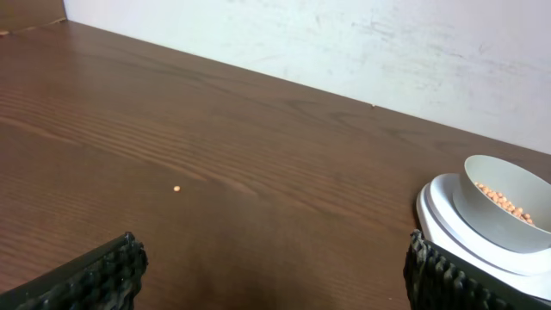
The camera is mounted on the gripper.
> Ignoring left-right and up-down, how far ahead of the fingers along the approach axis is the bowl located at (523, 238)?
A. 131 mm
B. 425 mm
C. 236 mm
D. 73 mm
A
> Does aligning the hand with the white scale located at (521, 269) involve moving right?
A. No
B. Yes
B
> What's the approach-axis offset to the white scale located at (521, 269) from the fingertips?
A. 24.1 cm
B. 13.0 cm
B
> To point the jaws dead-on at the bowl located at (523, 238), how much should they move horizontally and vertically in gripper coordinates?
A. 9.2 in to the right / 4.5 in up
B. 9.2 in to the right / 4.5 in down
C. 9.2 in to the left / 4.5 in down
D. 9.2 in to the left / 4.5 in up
B
